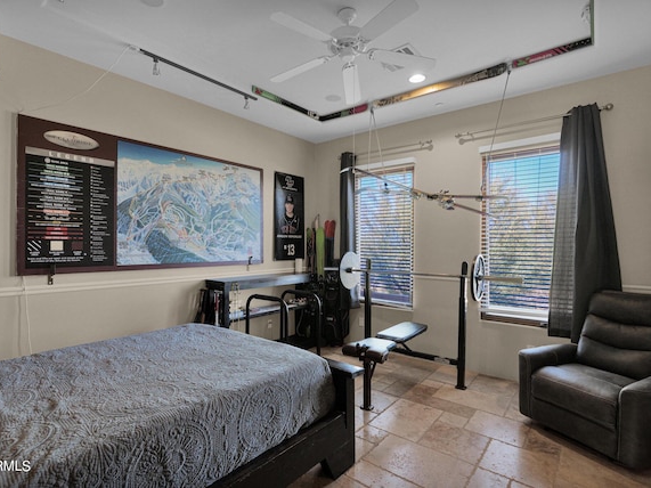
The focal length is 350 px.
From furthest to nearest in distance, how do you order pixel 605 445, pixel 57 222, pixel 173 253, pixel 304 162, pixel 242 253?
pixel 304 162 → pixel 242 253 → pixel 173 253 → pixel 57 222 → pixel 605 445

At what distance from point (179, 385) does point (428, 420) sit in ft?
6.68

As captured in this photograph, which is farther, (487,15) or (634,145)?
(634,145)

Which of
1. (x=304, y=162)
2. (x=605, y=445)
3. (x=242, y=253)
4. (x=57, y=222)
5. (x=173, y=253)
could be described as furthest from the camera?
(x=304, y=162)

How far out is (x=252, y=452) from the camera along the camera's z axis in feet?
5.35

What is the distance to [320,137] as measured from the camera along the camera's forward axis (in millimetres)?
4926

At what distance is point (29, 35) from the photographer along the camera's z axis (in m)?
2.45

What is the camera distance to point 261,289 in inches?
172

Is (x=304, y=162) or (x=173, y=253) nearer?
(x=173, y=253)

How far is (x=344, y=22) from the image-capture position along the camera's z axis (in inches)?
92.3

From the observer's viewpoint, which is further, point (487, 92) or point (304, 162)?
point (304, 162)

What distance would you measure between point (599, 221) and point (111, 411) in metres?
3.75

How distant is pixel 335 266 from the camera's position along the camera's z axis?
15.8ft

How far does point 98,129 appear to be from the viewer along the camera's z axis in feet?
9.57

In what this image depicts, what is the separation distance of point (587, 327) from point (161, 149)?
4128mm

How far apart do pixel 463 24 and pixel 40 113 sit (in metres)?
3.18

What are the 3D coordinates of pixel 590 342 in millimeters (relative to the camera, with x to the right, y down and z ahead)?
(2152, 804, 2915)

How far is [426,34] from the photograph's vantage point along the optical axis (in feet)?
8.29

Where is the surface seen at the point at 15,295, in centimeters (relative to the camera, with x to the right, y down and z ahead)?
(-230, 38, 249)

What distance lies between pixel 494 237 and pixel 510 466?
2238 millimetres

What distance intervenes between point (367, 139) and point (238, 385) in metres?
3.78

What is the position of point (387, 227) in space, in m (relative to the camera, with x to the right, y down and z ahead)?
(0.79, -0.22, 4.56)

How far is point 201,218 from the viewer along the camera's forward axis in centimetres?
368
